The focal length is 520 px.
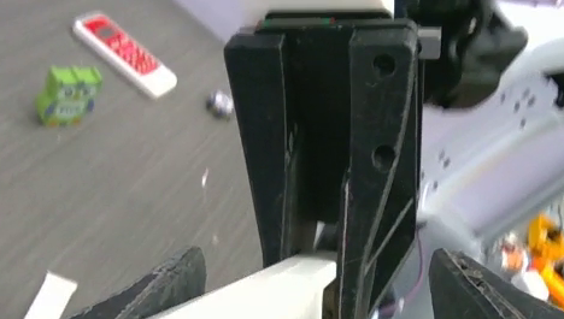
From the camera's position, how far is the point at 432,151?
541 millimetres

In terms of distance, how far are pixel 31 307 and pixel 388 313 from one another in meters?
0.415

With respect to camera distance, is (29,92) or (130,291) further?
(29,92)

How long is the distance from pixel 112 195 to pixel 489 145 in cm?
38.9

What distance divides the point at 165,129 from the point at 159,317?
58.5 centimetres

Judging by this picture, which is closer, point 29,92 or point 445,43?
point 445,43

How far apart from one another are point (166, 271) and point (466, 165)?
0.459 metres

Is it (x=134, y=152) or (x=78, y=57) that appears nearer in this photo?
(x=134, y=152)

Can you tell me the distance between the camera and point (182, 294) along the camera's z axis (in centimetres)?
11.8

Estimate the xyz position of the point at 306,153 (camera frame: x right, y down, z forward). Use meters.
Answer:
(0.011, -0.002, 0.219)

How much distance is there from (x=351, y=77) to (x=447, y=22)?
13.3cm

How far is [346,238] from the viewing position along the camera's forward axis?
0.184 metres

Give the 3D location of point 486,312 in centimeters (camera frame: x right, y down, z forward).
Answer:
(3.8, 2.8, 9.1)

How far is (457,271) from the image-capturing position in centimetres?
11.3

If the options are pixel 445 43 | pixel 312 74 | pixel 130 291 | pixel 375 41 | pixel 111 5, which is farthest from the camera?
pixel 111 5

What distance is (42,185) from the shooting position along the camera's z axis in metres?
0.520

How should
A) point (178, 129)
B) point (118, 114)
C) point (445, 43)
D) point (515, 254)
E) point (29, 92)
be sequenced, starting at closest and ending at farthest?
point (445, 43)
point (29, 92)
point (118, 114)
point (178, 129)
point (515, 254)

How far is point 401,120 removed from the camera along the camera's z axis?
0.587ft

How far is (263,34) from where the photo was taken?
0.635 feet

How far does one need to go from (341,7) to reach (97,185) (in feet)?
1.395

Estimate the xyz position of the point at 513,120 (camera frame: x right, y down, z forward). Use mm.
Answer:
(228, -38, 492)

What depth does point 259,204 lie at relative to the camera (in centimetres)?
19.8

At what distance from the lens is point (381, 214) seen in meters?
0.187
